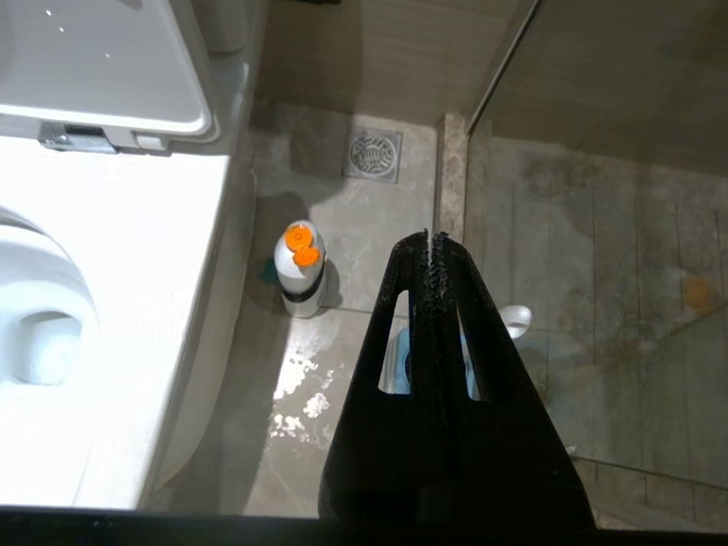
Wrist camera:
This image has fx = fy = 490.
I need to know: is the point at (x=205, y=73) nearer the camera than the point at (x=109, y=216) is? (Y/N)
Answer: Y
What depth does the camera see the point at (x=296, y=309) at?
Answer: 739 mm
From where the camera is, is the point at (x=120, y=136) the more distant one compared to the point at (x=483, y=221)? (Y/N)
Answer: N
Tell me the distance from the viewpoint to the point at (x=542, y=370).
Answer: 802 mm
